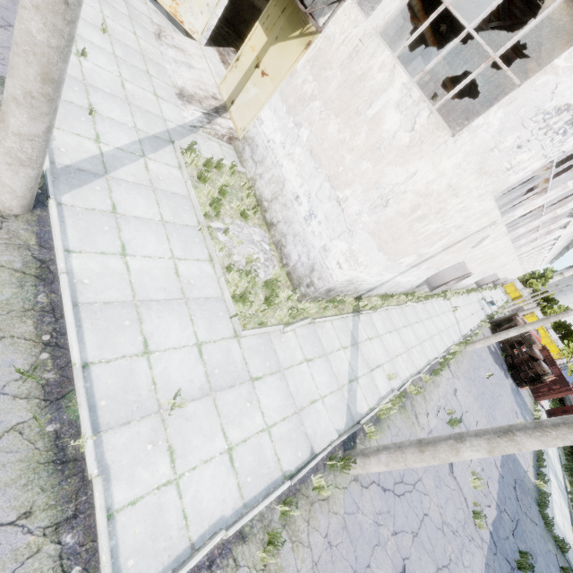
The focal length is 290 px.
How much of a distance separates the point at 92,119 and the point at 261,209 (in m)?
4.96

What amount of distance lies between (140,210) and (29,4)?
382 cm

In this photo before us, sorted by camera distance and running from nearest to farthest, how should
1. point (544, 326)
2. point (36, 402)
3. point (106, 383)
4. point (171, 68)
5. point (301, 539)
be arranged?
point (36, 402)
point (106, 383)
point (301, 539)
point (171, 68)
point (544, 326)

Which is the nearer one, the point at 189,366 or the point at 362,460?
the point at 189,366

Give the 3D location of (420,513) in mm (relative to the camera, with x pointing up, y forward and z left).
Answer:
(-6307, 7961, -3719)

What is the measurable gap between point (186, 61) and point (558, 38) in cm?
1146

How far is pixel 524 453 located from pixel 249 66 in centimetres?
2496

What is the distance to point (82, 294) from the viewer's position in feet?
15.5

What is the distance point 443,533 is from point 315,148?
461 inches

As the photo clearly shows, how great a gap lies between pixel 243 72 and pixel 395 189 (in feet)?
24.9

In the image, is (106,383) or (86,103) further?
(86,103)

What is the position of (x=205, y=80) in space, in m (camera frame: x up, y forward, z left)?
(7.98, 11.08, 3.13)

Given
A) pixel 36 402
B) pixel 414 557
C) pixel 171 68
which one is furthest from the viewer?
pixel 171 68

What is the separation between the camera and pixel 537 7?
10.6 metres

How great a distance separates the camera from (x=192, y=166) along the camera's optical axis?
8383mm

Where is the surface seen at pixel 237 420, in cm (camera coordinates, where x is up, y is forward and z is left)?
(-258, 553, 94)

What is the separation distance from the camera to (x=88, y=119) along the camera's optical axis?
656cm

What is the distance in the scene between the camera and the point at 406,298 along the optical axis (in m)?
15.3

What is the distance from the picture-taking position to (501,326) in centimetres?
3084

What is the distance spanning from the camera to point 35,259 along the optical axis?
4484mm

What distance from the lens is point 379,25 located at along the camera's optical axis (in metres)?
7.18

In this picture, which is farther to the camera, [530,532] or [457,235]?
[530,532]

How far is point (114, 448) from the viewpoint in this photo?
4031 mm
